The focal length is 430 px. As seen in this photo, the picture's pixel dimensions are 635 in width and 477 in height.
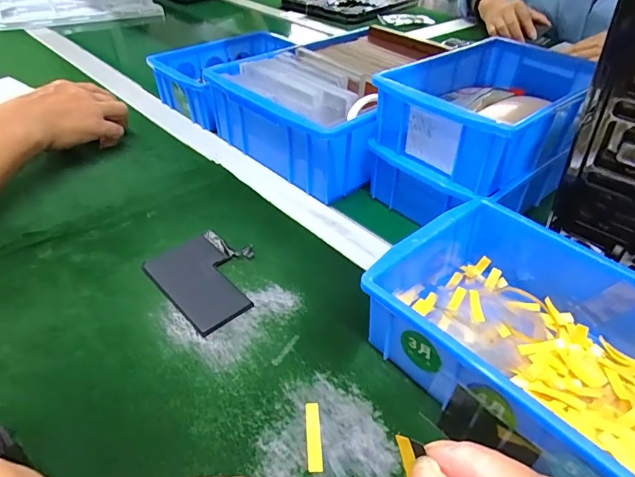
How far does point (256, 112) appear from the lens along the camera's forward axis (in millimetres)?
429

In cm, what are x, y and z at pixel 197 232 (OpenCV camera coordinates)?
(-10.6, -0.5, 38.5)

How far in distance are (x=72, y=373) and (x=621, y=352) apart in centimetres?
35.6

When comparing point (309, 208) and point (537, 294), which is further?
point (309, 208)

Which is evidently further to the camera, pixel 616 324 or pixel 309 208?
pixel 309 208

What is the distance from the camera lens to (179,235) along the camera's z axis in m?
0.383

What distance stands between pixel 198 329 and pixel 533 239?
0.245 m

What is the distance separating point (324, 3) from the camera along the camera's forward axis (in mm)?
1041

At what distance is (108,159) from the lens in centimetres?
49.6

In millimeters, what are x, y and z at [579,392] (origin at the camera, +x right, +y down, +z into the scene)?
(153, 90, 253)

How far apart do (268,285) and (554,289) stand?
21.0cm

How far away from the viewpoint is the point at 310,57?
518 millimetres

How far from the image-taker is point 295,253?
0.375 m

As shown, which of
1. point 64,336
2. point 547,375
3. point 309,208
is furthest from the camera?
point 309,208

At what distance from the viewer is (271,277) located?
13.76 inches

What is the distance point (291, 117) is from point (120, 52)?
0.886 meters

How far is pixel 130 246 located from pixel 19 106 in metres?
0.193

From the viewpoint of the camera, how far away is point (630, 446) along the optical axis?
0.710ft

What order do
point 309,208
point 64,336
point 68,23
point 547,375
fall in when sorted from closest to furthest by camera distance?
point 547,375 → point 64,336 → point 309,208 → point 68,23

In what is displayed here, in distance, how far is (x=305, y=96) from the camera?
1.460 ft

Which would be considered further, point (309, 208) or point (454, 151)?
point (309, 208)

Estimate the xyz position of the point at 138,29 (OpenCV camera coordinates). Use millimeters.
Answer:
(-411, -478, 994)

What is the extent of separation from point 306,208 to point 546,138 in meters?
0.216
